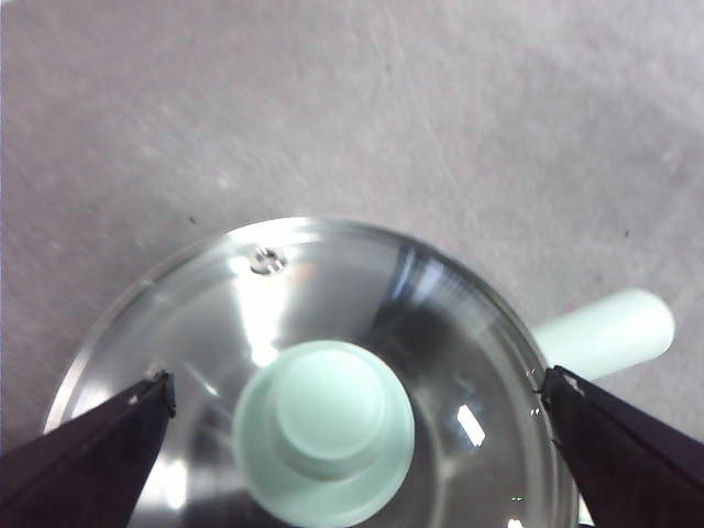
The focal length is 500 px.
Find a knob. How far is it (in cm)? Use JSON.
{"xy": [325, 429], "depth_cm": 11.6}
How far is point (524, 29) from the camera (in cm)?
49.9
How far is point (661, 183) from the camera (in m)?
0.42
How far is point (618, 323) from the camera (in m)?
0.21
